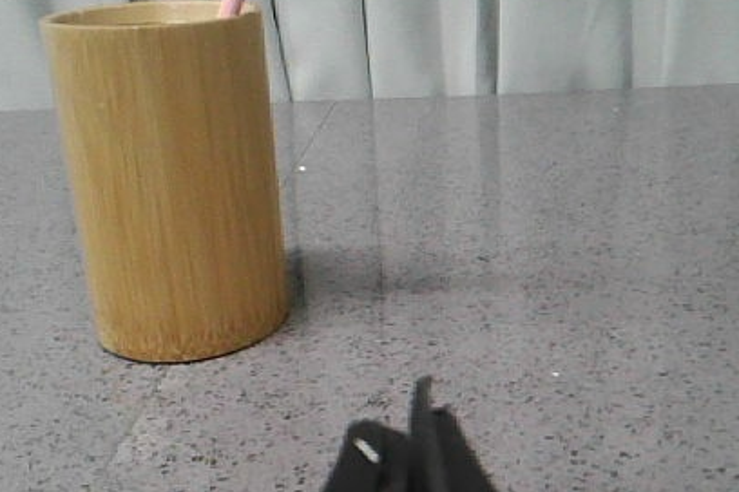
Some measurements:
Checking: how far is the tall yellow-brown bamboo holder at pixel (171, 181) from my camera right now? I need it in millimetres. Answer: 322 millimetres
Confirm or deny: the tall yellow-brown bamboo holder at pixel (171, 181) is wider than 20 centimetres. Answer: no
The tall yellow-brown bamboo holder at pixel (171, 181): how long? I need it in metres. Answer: 0.149 metres
